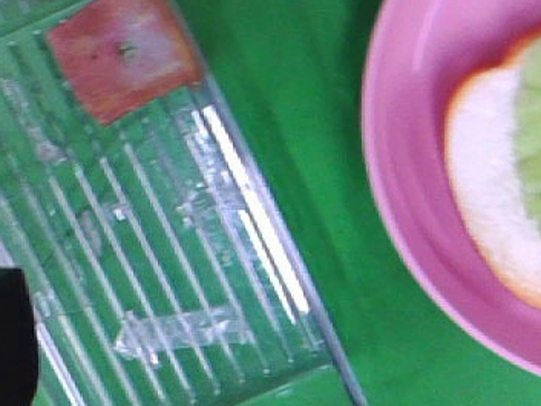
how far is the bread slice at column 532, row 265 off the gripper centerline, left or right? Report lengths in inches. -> I'd say 3.0 in to the right.
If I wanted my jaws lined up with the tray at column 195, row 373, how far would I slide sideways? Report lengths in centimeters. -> Close to 5.5 cm to the left.
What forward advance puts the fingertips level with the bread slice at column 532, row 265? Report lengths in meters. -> Around 0.141 m to go.
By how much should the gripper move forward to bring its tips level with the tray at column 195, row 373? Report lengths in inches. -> Looks like 6.1 in.
